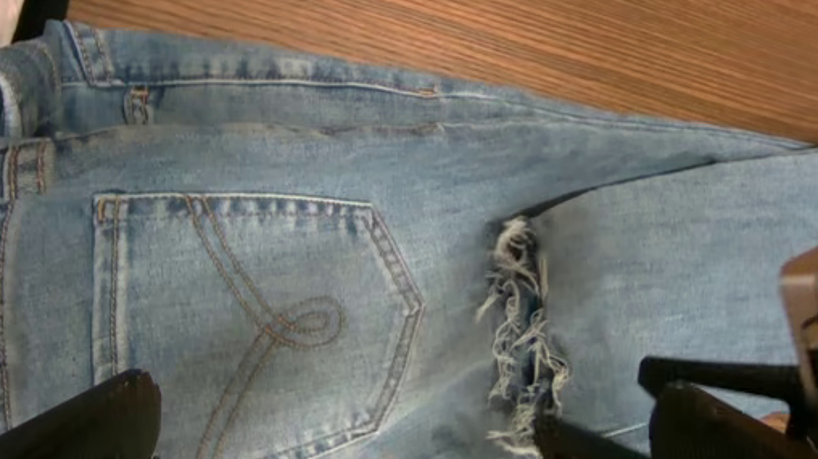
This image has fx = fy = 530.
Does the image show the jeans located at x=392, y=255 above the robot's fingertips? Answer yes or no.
Yes.
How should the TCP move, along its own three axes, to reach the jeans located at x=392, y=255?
0.008 meters left / 0.059 meters down / 0.153 meters forward.
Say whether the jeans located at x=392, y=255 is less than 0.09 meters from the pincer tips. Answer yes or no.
No.
